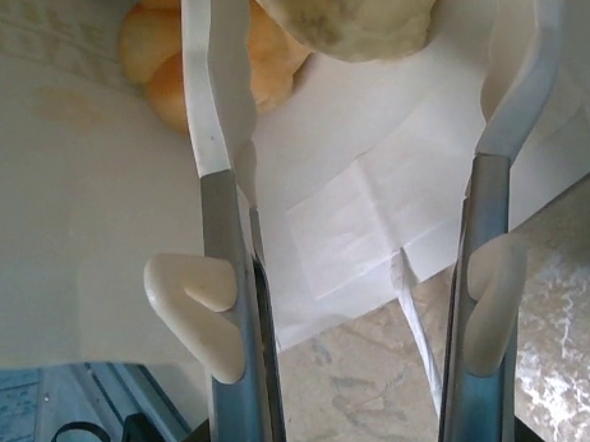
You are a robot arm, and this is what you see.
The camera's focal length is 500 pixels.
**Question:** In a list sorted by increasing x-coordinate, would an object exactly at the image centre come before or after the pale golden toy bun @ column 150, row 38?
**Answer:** After

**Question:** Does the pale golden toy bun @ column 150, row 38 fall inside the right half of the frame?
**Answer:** No

